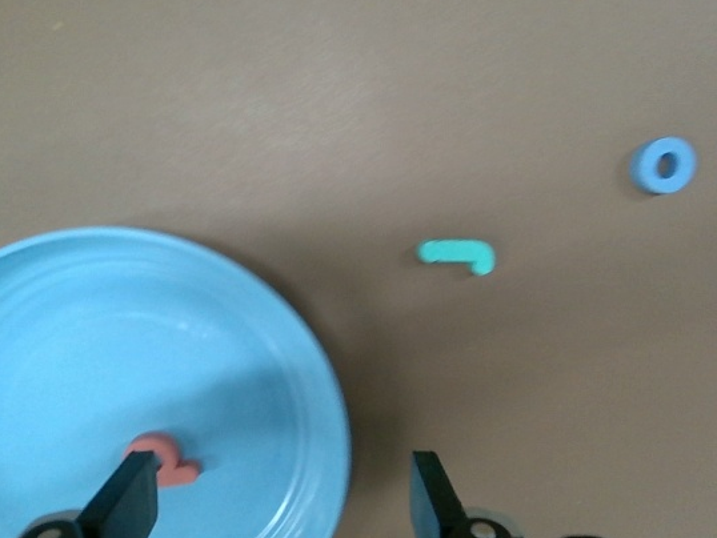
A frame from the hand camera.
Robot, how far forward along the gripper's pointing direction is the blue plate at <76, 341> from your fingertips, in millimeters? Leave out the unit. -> 64
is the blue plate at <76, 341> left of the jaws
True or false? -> True.
